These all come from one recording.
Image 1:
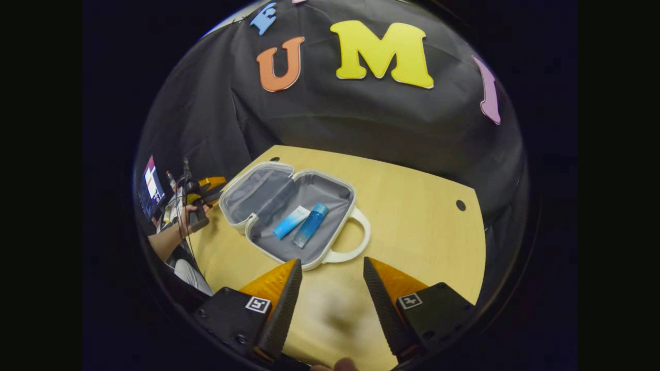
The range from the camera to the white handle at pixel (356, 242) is 18.1 inches.
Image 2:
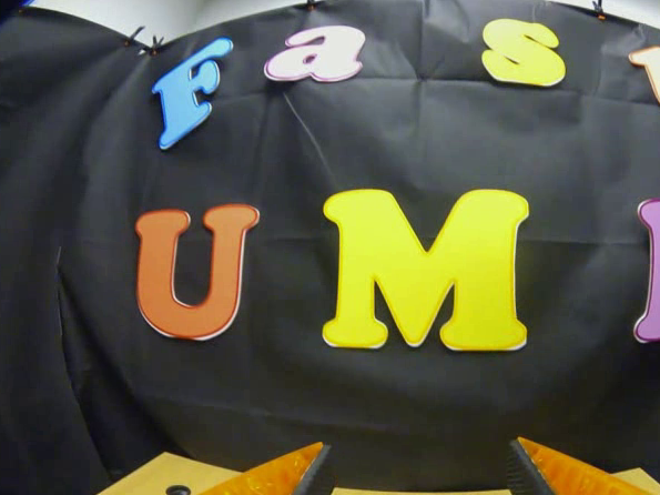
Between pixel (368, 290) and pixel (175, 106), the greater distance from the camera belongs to pixel (175, 106).
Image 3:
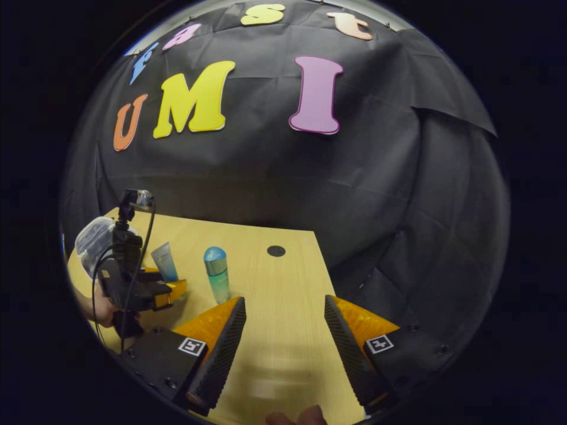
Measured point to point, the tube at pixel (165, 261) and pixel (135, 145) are 26.5 inches apart.
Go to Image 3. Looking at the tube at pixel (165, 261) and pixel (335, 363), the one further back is the tube at pixel (165, 261).
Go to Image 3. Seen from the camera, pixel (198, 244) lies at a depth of 23.4 inches.
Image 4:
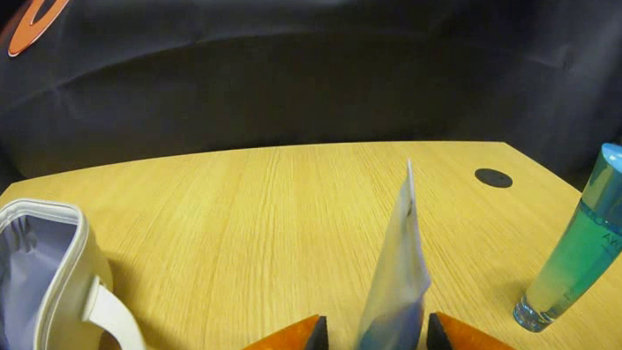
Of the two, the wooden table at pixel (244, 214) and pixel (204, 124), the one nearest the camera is the wooden table at pixel (244, 214).
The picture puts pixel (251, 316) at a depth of 5.9 inches.
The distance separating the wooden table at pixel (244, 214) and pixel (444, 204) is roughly 7.4 inches.
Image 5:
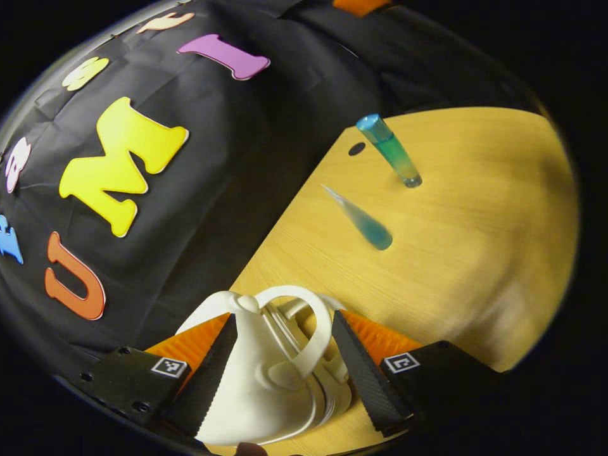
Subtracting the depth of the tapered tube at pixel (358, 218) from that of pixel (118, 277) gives 5.8 inches.
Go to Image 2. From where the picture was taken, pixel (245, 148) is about 25.4 inches away.
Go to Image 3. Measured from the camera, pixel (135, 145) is 24.2 inches away.
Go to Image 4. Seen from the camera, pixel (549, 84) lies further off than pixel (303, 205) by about 2.8 inches.
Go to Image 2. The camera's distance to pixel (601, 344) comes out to 16.5 inches.
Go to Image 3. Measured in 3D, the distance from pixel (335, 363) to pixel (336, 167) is 26.5 inches.
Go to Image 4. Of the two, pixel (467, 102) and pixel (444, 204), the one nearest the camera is pixel (444, 204).
